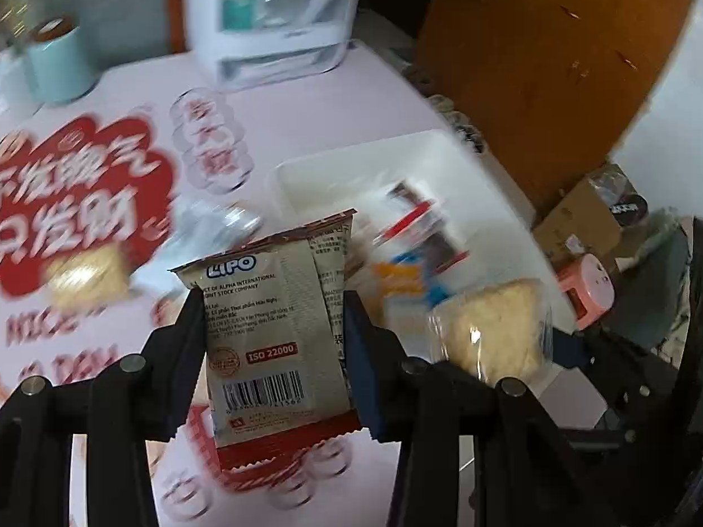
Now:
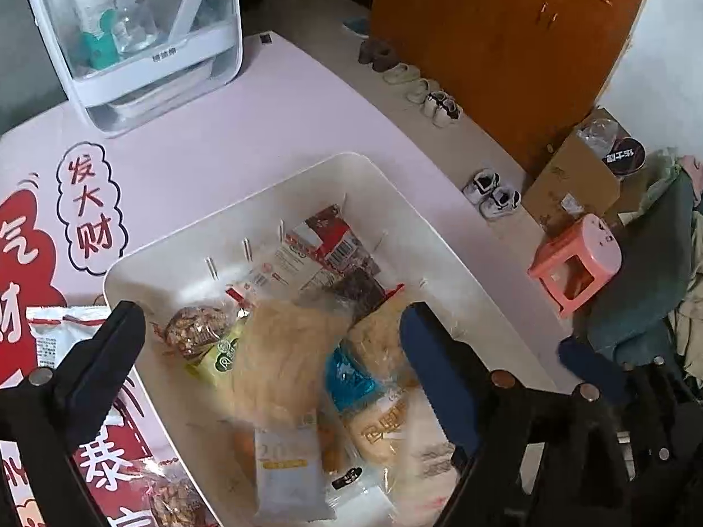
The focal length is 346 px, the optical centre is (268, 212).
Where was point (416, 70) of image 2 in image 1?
[451, 103]
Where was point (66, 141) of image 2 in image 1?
[184, 84]
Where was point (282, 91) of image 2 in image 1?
[368, 88]
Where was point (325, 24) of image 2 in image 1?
[372, 46]
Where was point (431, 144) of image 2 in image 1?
hidden
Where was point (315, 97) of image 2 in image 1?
[393, 98]
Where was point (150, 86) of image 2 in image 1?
[274, 56]
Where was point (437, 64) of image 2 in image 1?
[471, 101]
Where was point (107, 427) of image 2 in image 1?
hidden
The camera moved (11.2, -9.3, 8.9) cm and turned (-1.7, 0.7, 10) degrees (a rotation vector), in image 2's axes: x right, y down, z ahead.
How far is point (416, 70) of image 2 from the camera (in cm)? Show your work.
In image 1: (451, 103)
Lens distortion: too large to triangulate
Estimated depth ≈ 171.4 cm
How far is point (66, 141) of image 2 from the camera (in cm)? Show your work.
In image 1: (184, 84)
Lens distortion: too large to triangulate
Estimated depth ≈ 44.9 cm
